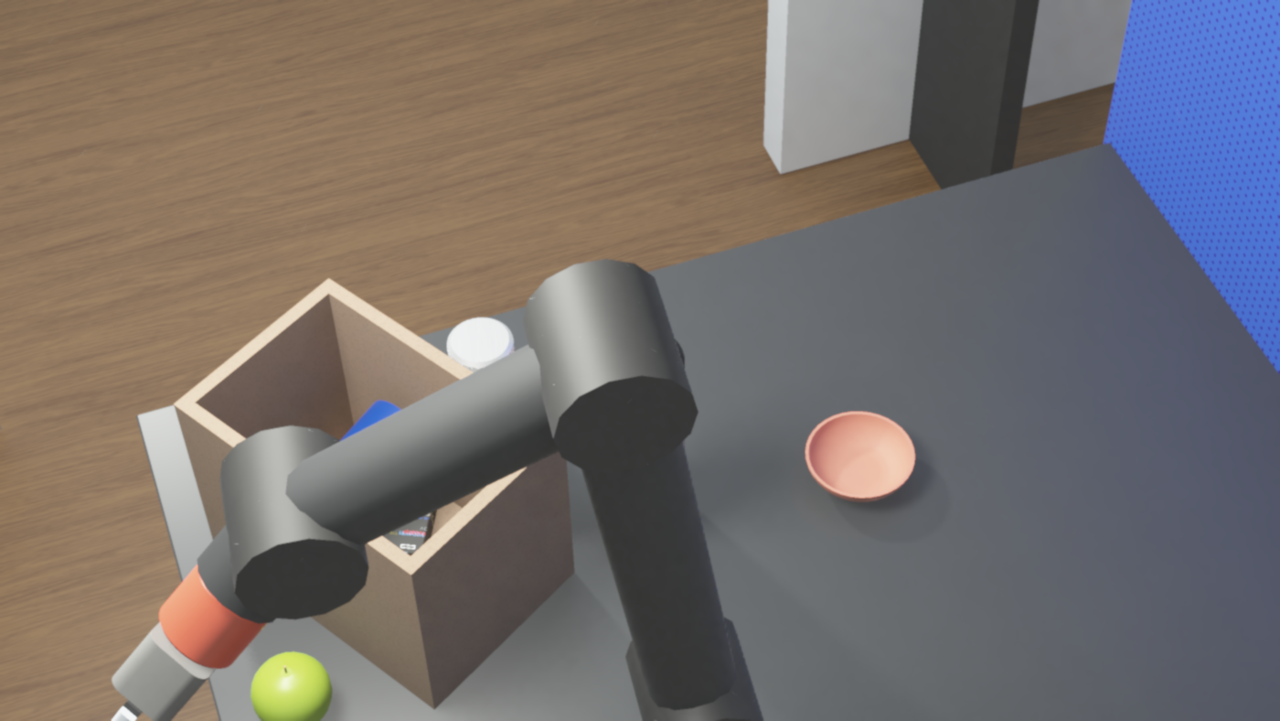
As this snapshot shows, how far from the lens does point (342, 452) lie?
155.0cm

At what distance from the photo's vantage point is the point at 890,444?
2.191m

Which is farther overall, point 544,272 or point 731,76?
point 731,76

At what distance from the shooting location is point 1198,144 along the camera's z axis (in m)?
2.288

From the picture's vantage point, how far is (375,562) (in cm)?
188.3

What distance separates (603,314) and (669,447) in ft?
0.342

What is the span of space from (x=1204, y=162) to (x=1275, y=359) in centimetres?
22.1

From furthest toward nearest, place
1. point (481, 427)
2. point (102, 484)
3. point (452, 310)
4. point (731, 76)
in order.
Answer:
point (731, 76), point (452, 310), point (102, 484), point (481, 427)

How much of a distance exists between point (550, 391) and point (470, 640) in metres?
0.630

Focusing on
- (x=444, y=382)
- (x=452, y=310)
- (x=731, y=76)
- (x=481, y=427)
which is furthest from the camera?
(x=731, y=76)

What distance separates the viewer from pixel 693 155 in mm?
3828

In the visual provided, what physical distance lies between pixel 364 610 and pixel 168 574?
1371 mm

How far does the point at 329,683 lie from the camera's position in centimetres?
198.4

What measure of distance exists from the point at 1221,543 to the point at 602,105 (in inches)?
79.22

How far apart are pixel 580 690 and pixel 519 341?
439 millimetres

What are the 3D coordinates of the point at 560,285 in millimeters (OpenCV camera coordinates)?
(-53, -51, 1456)

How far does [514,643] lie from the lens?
2.059 m

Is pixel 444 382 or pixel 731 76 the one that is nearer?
pixel 444 382

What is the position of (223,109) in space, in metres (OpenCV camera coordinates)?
(-0.758, -0.457, 3.927)

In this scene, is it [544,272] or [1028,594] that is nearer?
[1028,594]

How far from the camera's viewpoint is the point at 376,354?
207.3 cm

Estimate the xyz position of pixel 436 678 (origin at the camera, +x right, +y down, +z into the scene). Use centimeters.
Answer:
(-18.7, 29.2, 198.4)

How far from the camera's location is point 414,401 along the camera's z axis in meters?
2.080
